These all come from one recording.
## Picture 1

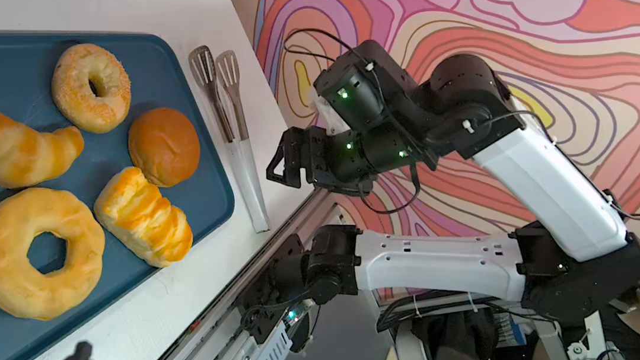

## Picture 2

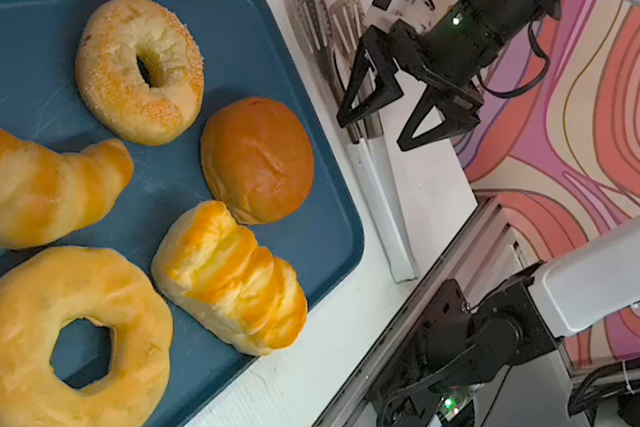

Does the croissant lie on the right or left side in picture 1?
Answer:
left
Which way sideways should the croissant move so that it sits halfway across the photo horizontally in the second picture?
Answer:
right
